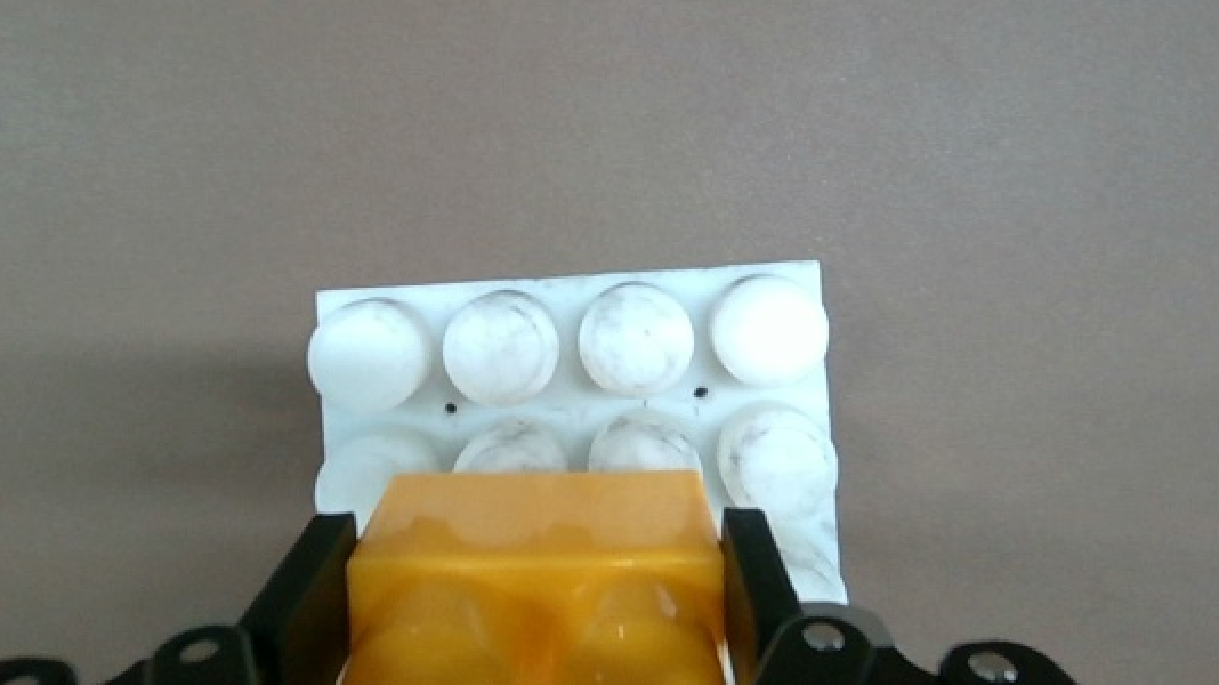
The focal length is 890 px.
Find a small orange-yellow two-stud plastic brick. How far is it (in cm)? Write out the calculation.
Pixel: (530, 599)
Opposite edges: (350, 613), (720, 613)
Size in the image = 720 - 350 = 370 px
Physical size ≈ 6.0 cm
Depth = focal length × physical size / size in the image = 890 × 6.0 / 370 = 14.4 cm
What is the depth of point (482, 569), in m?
0.143
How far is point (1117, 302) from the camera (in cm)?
22.7
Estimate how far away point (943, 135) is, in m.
0.230
